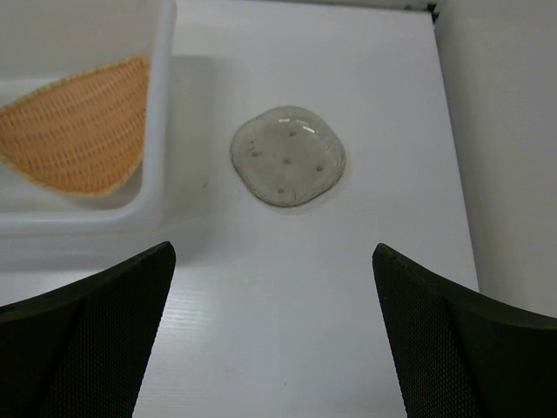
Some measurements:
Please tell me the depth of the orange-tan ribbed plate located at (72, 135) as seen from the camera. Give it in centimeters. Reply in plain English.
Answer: Looking through the camera, the orange-tan ribbed plate located at (72, 135) is about 44.8 centimeters away.
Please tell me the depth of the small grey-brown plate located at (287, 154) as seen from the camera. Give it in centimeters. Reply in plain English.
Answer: Looking through the camera, the small grey-brown plate located at (287, 154) is about 46.9 centimeters away.
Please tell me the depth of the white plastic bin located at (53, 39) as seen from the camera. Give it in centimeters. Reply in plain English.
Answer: Looking through the camera, the white plastic bin located at (53, 39) is about 45.0 centimeters away.
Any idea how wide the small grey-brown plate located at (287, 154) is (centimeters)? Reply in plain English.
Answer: The span of the small grey-brown plate located at (287, 154) from edge to edge is 14.4 centimeters.
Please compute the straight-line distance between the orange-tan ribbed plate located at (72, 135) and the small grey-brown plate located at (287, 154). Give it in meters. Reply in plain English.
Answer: In the real scene, the orange-tan ribbed plate located at (72, 135) and the small grey-brown plate located at (287, 154) are separated by 0.287 meters, point to point.
